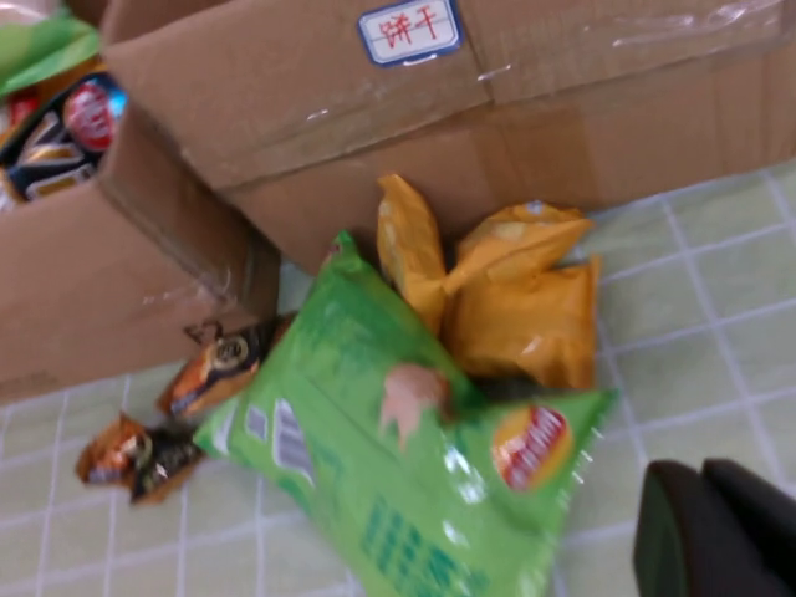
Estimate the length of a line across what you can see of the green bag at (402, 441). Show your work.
True size ≈ 15.7 cm
Opposite edges: (268, 362), (560, 534)
Apparent size = √((560 − 268)² + (534 − 362)²) = 339 px
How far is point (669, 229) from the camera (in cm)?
39.0
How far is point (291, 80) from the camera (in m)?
0.314
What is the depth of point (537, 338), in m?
0.353
